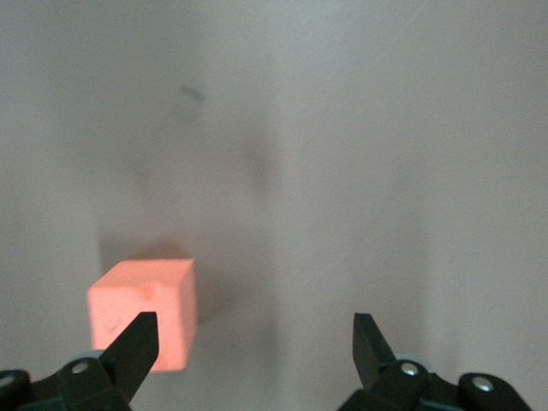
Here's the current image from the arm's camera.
> Looking at the image, how far left or right of the fingertips is the orange cube? (Unit: cm) Answer in JSON. Use signs: + is right.
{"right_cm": -6.6}
